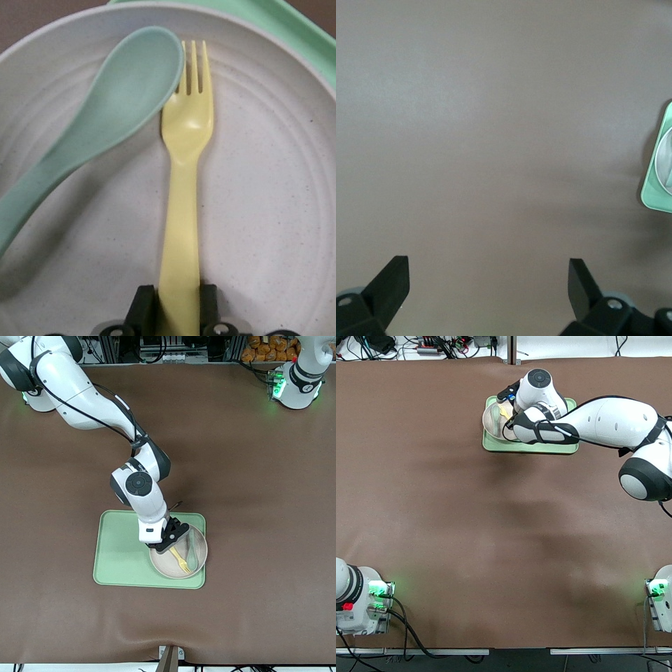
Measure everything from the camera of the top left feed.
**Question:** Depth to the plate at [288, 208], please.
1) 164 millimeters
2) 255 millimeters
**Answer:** 1) 164 millimeters

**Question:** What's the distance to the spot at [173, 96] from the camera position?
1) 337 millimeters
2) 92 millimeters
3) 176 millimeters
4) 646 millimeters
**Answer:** 3) 176 millimeters

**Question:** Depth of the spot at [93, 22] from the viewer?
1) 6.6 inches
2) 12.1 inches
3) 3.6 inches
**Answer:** 1) 6.6 inches

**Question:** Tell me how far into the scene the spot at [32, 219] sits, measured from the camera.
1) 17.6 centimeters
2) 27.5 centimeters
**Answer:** 1) 17.6 centimeters

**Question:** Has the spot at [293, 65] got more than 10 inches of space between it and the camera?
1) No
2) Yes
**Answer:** 1) No

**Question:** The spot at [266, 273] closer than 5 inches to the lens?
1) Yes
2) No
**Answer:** 2) No

